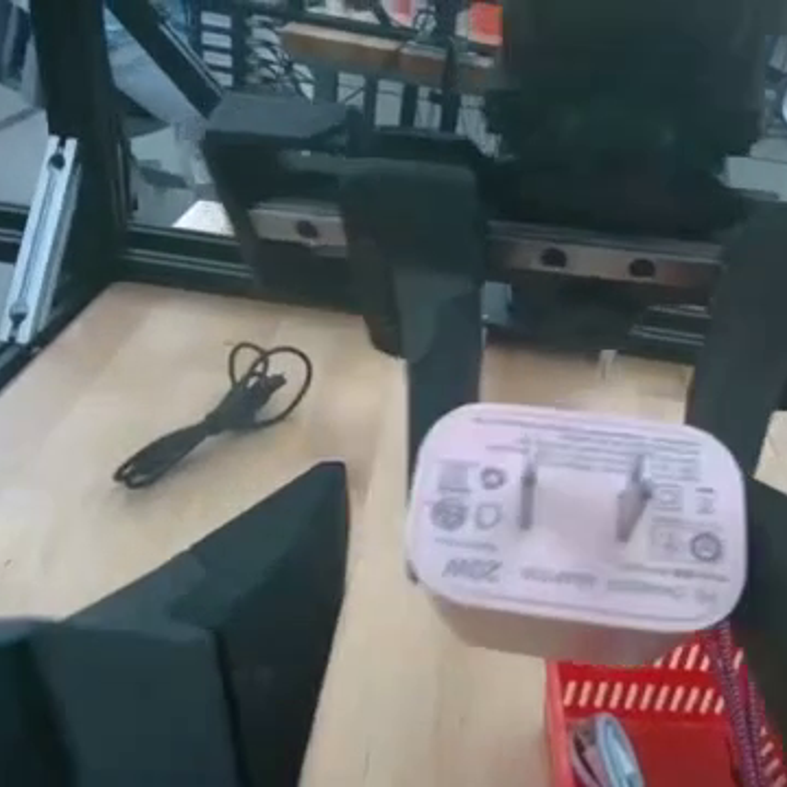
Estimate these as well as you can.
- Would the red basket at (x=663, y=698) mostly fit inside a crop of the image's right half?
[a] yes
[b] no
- [a] yes
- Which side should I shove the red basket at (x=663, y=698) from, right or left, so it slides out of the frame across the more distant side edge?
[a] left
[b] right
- [b] right
